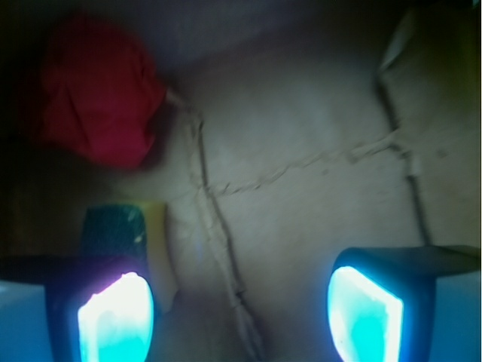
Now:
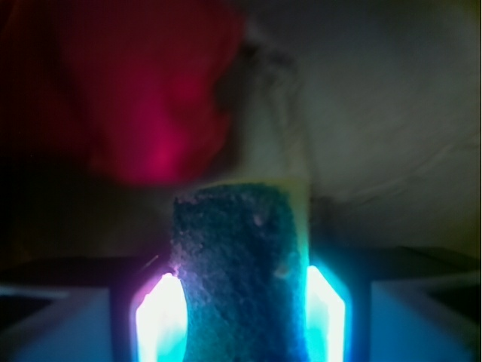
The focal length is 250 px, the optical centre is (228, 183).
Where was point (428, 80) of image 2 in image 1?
[304, 115]
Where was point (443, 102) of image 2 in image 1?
[312, 129]
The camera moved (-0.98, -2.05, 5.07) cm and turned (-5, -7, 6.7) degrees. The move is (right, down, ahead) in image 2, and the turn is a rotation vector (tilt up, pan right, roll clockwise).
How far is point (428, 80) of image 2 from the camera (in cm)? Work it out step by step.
Match in image 1: (304, 115)
Lens distortion: too large to triangulate
Estimated depth ≈ 6.8 cm
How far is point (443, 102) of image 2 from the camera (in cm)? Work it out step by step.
Match in image 1: (312, 129)
Lens distortion: too large to triangulate
Estimated depth ≈ 6.8 cm
